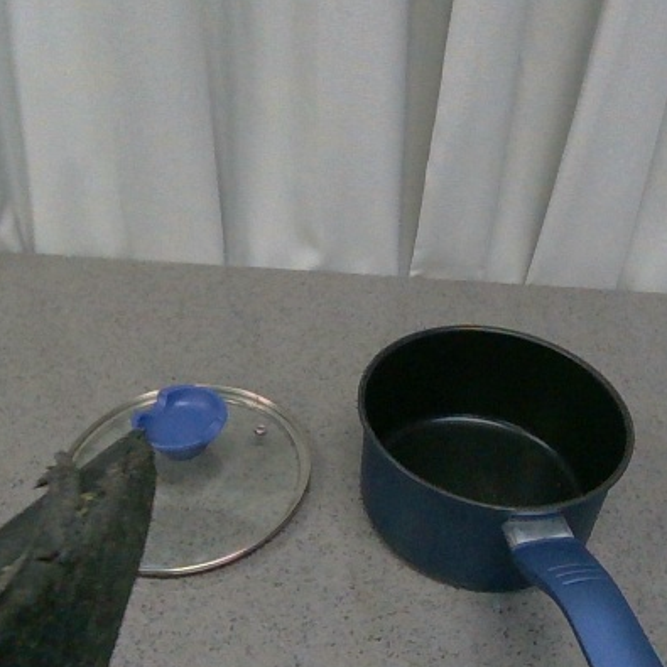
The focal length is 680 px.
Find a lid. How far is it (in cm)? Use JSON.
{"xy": [227, 498], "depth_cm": 45.2}
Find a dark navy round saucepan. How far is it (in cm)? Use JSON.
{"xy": [500, 439], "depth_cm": 50.6}
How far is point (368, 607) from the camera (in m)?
0.391
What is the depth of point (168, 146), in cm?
64.4
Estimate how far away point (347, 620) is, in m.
0.383
